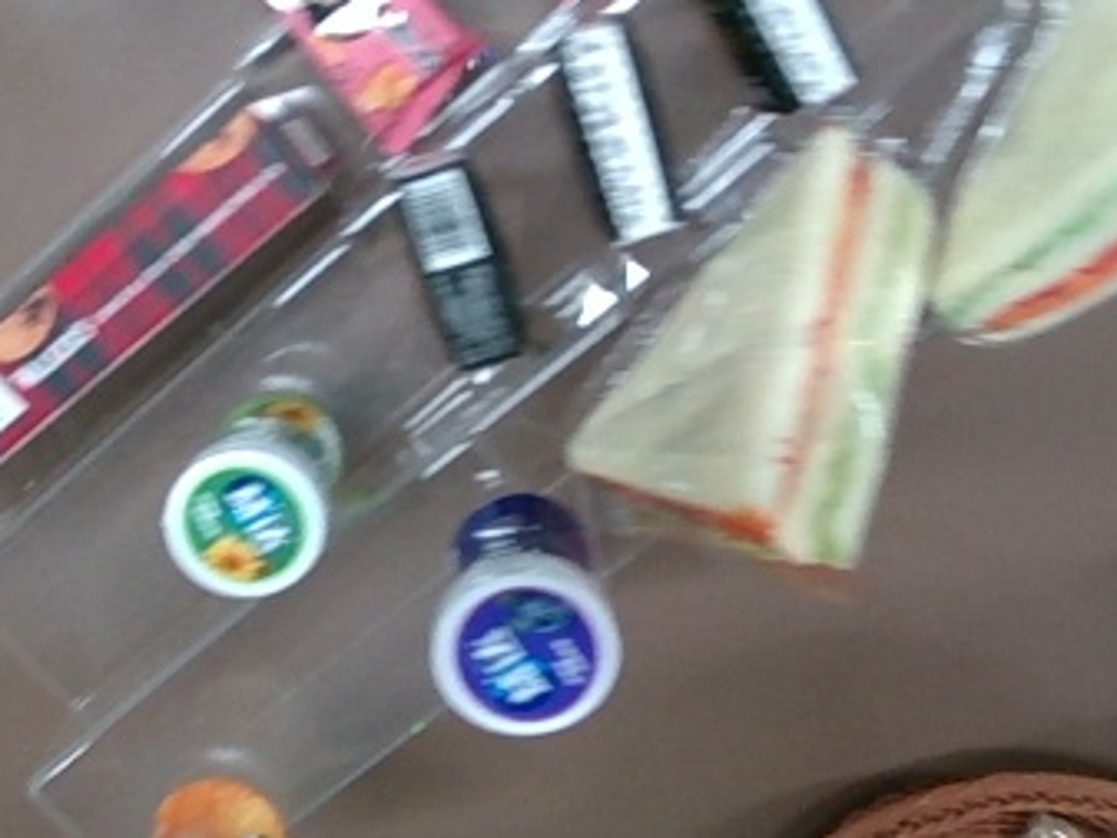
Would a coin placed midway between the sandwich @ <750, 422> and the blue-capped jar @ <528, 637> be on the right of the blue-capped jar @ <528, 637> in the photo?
yes

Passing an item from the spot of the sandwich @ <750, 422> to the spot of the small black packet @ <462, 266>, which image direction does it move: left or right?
left

